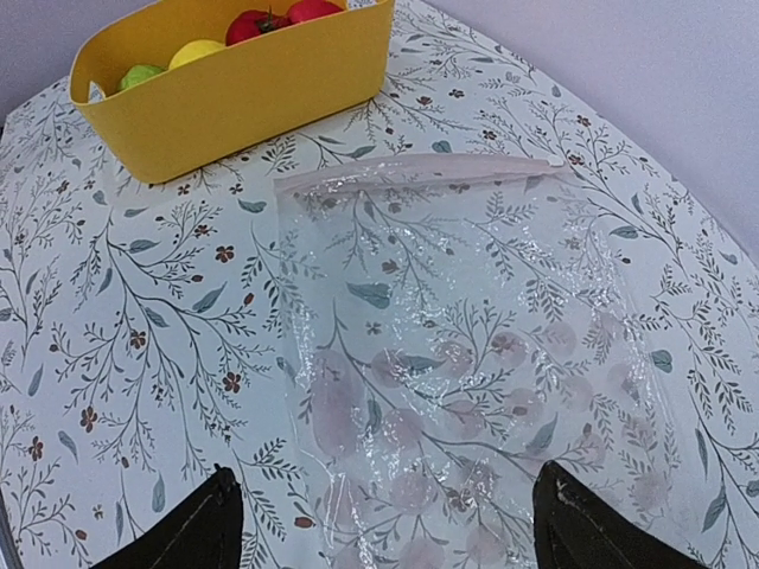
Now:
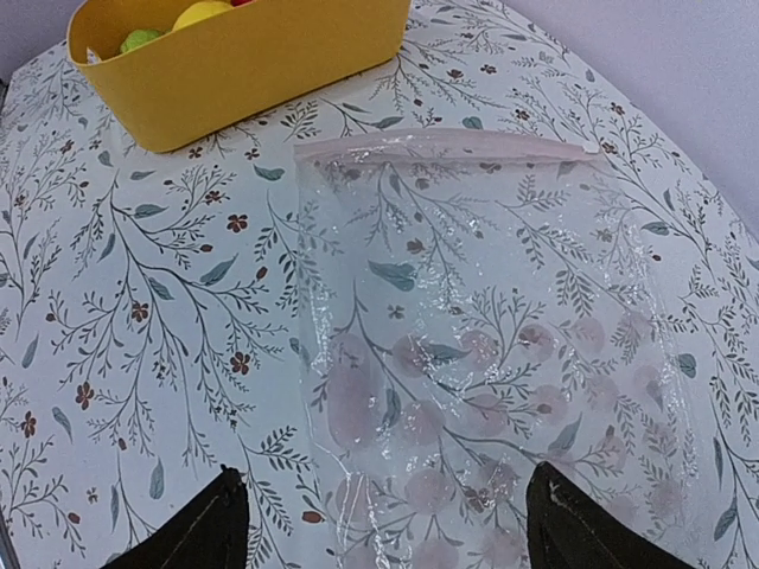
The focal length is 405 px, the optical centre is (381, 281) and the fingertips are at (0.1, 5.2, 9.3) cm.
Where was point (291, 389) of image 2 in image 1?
[279, 404]
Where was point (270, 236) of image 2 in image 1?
[256, 264]
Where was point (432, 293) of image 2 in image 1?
[407, 309]
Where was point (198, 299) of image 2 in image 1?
[191, 325]
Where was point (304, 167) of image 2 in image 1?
[283, 199]
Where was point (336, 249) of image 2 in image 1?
[316, 273]
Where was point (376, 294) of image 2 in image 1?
[355, 313]
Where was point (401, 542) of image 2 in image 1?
[388, 543]
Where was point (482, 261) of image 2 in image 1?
[452, 276]
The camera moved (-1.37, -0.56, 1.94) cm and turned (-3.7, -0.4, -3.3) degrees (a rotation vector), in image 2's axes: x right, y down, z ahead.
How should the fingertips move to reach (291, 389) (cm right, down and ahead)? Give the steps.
Same point in image 1: (279, 404)
Lens distortion: too large to triangulate
Estimated depth ≈ 23.0 cm
Right of the camera ≈ -5.3 cm
Down from the camera ≈ 6.4 cm
Offset = (right, down, depth) - fingertips = (-5.3, 6.4, 23.0) - (0.1, 5.2, 9.3) = (-5.4, 1.2, 13.7) cm
Would closing now pinch that exact spot? no
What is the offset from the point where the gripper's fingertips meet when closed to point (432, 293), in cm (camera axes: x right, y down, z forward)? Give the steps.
Same point in image 1: (407, 309)
Lens distortion: small
Without the rotation = (407, 309) rotated by (3.7, 0.4, 3.3) degrees = (409, 284)
Parallax in x = 409 - 432 = -23 px
Pixels from centre = 409 - 381 = 28 px
Depth = (focal length * move right - pixels from centre * move ahead) / parallax = (405 * (-1.37) - 28 * 1.94) / (-23) = (-554.85 - 54.32) / (-23) = -609.17 / (-23) = 26.5 cm
Right of the camera = (x - centre x) * depth / focal length = (432 - 381) * 26.5 / 405 = 3.3 cm
Down from the camera = (y - centre y) * depth / focal length = (293 - 281) * 26.5 / 405 = 0.8 cm
Offset = (right, down, depth) - fingertips = (3.3, 0.8, 26.5) - (0.1, 5.2, 9.3) = (3.2, -4.4, 17.2) cm
Would closing now pinch that exact spot? no
